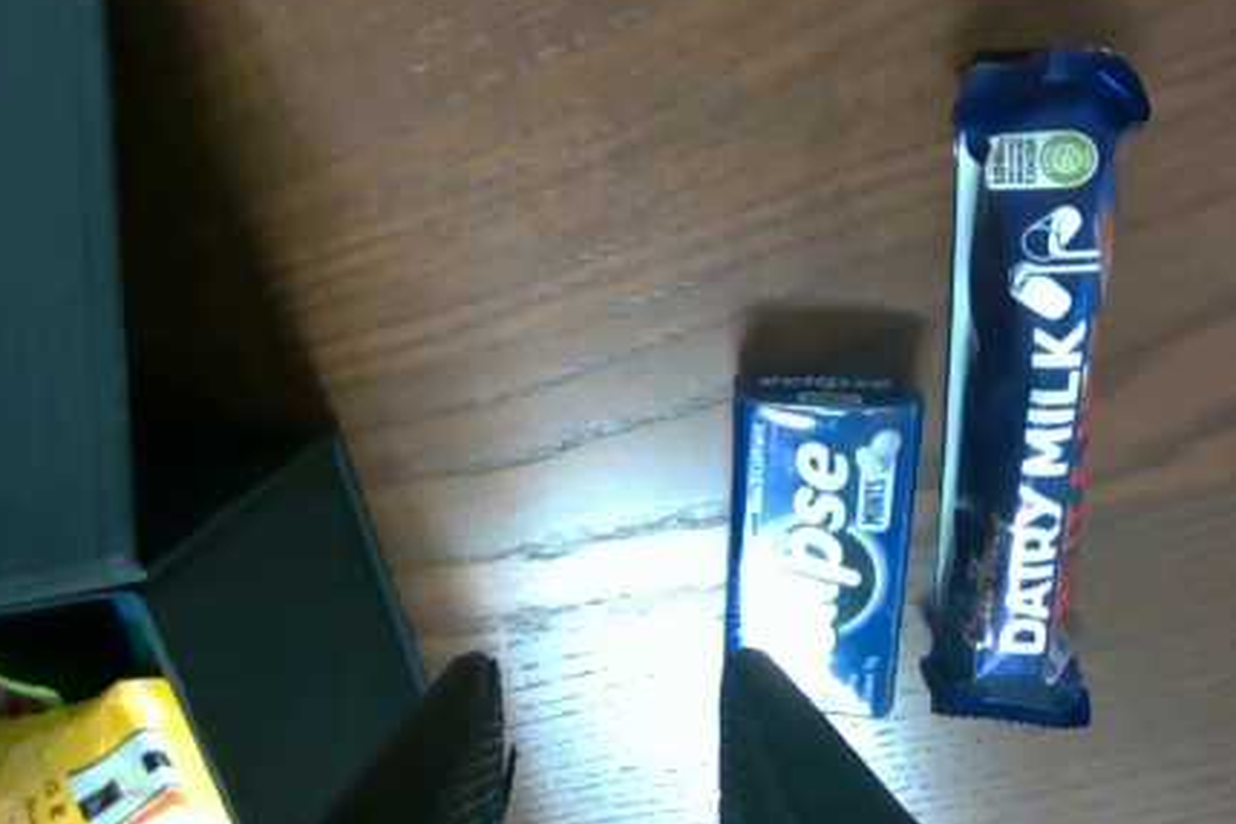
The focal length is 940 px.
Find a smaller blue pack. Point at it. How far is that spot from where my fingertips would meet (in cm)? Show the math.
Where the fingertips would meet: at (597, 725), depth ≈ 9.5 cm
Smaller blue pack: at (828, 427), depth ≈ 19.3 cm
Ahead = object depth − fingertip depth = 19.3 − 9.5 = 9.8 cm
Right of the fingertips ≈ 4.7 cm
Down from the fingertips ≈ -2.5 cm
Distance = √(ahead² + right² + down²) = √(9.8² + 4.7² + (-2.5)²) = 11.2 cm
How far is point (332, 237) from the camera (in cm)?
22.1
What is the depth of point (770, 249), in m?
0.21
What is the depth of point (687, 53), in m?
0.20
